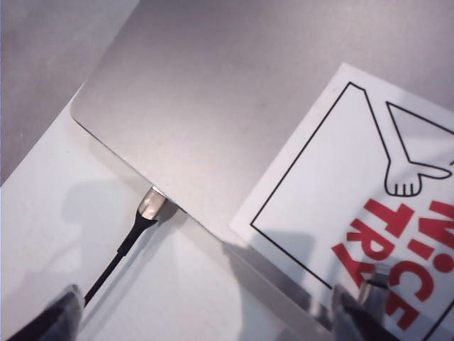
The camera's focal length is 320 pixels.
### For alignment with the sticker at pixel <340, 199>, would you move the gripper left or right?
right

### Would the gripper still be short of the sticker at pixel <340, 199> after advancing 3.4 centimeters in the direction it points? Yes or no?
yes

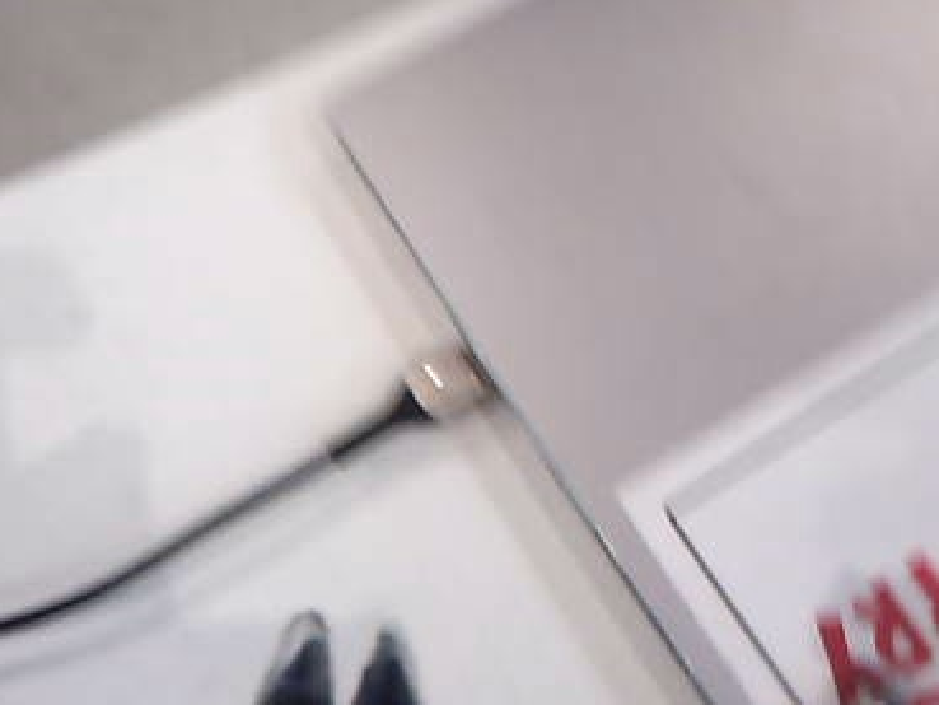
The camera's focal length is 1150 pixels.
### Would the gripper still be short of the small connector at pixel <438, 383> after advancing 10 centimeters in the direction it points? Yes or no?
yes

